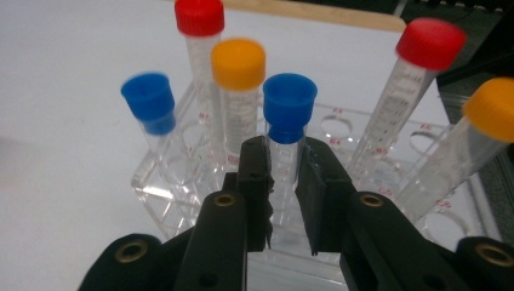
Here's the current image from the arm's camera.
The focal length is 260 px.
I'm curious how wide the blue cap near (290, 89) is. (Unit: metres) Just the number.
0.013

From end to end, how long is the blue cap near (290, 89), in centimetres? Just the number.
2.0

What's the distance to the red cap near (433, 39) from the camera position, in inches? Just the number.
3.8

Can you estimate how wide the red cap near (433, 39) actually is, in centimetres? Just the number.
2.0

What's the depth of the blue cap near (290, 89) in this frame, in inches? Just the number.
2.9

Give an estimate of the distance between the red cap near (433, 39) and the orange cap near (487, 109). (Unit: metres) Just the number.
0.031

